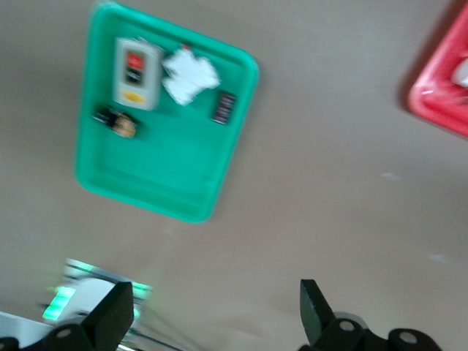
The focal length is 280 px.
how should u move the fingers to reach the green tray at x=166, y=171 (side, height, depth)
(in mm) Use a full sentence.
To touch the green tray, the robot must shift its gripper 126 millimetres to the left, 42 millimetres up and 391 millimetres forward.
